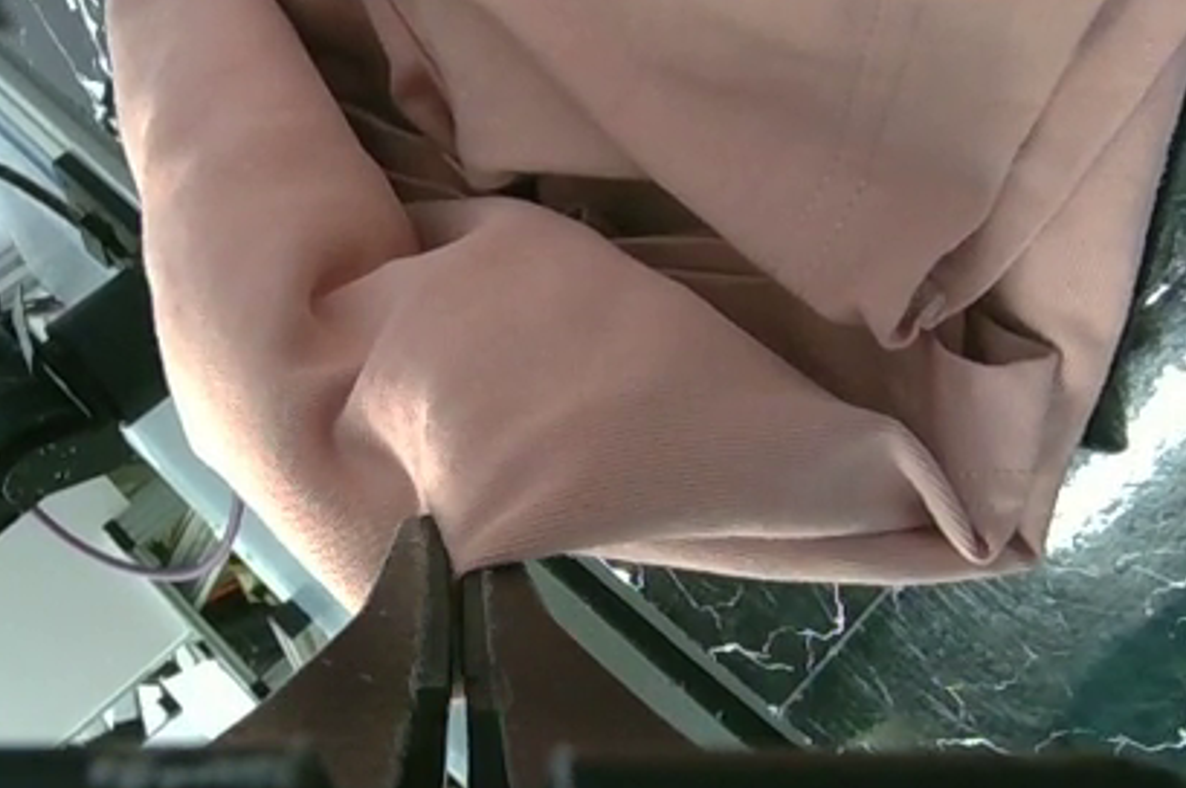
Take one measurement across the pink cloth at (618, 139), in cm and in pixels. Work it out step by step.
Actual size: about 17.7 cm
Opposite edges: (126, 139), (1167, 139)
Apparent size = 1167 - 126 = 1041 px
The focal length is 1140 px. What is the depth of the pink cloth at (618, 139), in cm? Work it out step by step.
Distance = focal length * actual size / apparent size = 1140 * 17.7 / 1041 = 19.4 cm
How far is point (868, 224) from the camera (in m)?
0.173
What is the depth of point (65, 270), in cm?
74.4
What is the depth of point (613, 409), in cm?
14.5
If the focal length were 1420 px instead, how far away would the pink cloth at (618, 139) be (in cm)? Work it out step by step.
Distance = focal length * actual size / apparent size = 1420 * 17.7 / 1041 = 24.1 cm
